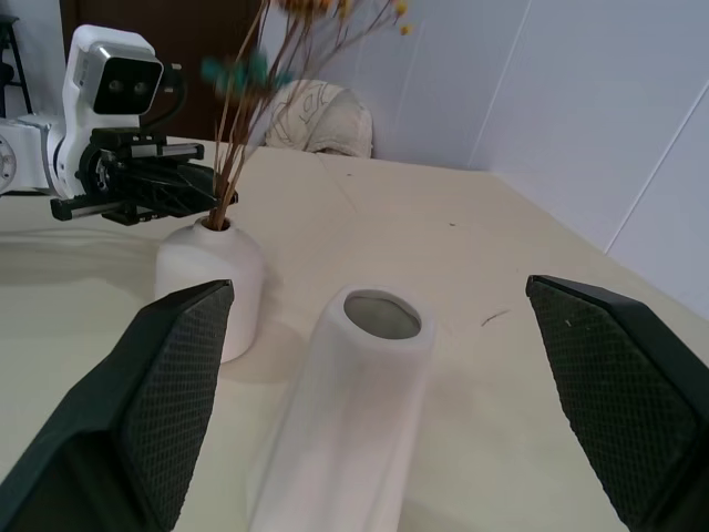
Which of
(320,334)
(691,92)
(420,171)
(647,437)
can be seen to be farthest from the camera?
(420,171)

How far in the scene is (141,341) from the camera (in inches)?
2.70

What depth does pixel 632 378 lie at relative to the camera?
0.068 metres

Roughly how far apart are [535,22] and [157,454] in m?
0.970

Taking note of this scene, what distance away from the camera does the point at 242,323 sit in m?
0.320

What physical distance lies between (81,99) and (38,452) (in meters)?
0.284

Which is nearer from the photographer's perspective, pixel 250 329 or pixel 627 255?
pixel 250 329

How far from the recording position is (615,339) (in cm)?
7.2

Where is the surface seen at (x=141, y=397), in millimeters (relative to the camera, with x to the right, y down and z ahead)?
(-29, 18, 60)

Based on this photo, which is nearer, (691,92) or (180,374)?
(180,374)

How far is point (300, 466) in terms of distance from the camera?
0.615 ft

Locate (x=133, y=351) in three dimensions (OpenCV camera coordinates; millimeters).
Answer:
(-33, 13, 67)

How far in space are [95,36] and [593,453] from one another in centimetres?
31.7

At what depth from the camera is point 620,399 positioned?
70 millimetres

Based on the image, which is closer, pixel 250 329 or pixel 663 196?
pixel 250 329

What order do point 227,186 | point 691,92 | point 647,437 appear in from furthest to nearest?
point 691,92
point 227,186
point 647,437

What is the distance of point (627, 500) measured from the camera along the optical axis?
69 mm

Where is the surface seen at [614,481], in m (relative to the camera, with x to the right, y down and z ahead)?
(0.044, 0.036, 0.072)

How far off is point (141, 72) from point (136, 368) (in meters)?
0.281

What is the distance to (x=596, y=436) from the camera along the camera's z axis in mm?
77

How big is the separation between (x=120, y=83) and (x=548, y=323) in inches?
11.50

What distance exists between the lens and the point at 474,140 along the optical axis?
96.5 cm

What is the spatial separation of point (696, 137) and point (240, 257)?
673mm
